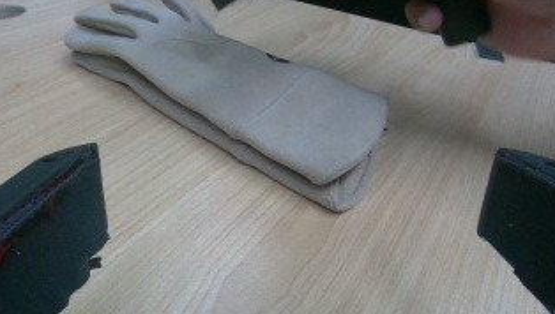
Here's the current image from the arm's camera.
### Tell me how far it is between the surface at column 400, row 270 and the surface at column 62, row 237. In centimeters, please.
13.1

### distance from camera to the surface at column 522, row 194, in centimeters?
8.3

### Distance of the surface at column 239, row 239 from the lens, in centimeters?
16.6

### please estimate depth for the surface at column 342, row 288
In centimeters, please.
15.1

